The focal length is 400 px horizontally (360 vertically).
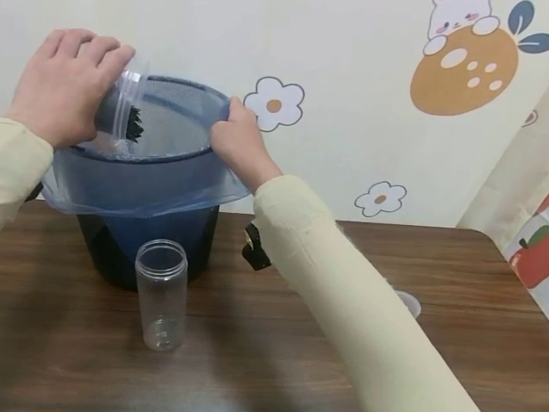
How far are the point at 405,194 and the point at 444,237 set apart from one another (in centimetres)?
14.8

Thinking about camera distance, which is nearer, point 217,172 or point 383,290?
point 383,290

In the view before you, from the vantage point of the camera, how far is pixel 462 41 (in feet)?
1.904

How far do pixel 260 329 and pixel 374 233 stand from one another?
34.9 cm

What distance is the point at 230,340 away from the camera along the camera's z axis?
1.712 ft

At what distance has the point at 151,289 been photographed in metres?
0.430

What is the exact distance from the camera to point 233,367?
19.09 inches

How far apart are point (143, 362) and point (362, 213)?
1.620 ft

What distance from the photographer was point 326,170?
0.698 metres

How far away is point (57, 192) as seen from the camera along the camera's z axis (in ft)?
1.420

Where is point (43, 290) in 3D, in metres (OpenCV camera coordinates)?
(-0.338, 0.136, 0.540)

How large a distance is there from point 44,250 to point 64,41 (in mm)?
391

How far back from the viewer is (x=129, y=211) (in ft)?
1.432

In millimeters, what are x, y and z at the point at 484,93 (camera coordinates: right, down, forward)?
(289, -171, 623)

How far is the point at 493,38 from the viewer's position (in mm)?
583

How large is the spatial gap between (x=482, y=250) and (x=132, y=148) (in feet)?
2.175

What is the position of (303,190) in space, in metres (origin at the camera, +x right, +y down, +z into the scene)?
(0.024, -0.014, 0.354)

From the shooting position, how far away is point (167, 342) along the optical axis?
1.682ft

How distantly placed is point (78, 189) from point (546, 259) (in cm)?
70.4
